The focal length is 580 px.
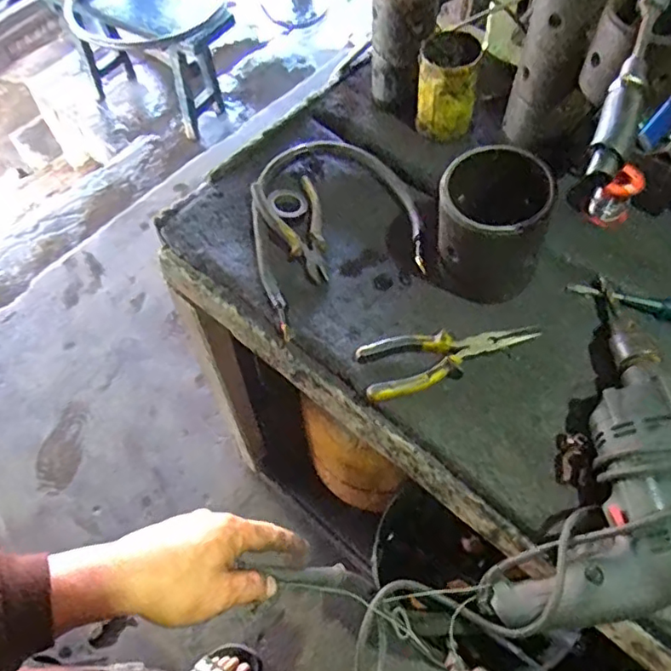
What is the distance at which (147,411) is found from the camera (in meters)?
1.40

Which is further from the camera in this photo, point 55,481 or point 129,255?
point 129,255

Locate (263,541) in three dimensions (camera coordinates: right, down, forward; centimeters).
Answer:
(-5.8, 16.5, 46.5)

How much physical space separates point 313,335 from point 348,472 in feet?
1.29

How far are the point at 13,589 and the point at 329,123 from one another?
675 mm

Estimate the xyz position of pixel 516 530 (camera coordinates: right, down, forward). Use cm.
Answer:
(17.2, 18.5, 55.3)

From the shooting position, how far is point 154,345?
57.73 inches

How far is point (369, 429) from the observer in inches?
25.18

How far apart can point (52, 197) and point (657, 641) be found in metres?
2.12

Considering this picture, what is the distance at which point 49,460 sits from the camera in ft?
4.35

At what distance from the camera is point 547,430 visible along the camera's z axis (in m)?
0.57

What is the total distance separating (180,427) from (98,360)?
0.930 ft

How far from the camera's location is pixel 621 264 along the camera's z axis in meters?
0.69

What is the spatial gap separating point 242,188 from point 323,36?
6.385ft

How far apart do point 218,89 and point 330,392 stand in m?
1.84

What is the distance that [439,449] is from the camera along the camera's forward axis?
0.58 metres

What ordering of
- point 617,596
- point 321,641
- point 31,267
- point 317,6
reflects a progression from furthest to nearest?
point 317,6 > point 31,267 > point 321,641 > point 617,596

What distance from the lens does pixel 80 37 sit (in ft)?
6.23

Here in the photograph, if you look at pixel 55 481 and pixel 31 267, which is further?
pixel 31 267

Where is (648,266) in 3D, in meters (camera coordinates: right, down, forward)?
(0.369, -0.081, 0.685)

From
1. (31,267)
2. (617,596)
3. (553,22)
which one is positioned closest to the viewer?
(617,596)

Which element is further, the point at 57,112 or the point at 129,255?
the point at 57,112

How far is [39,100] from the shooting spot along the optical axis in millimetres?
2153
